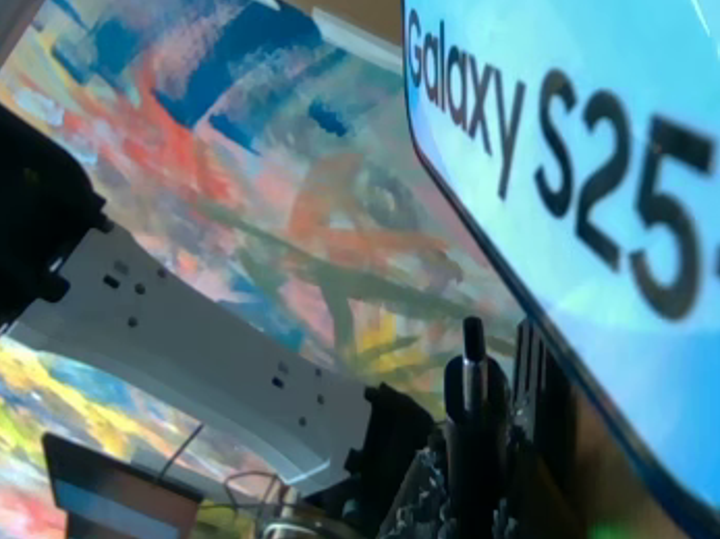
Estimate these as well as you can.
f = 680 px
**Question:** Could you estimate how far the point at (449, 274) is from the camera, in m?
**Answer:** about 1.182 m

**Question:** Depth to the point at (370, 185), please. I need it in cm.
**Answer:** about 107.6 cm

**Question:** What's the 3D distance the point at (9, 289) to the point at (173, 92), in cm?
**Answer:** about 75.5 cm

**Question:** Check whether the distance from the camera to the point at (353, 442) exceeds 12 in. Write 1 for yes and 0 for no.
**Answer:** 1

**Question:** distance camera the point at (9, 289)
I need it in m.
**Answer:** about 0.334 m

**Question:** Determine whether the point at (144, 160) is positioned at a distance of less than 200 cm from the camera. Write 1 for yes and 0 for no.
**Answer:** 1

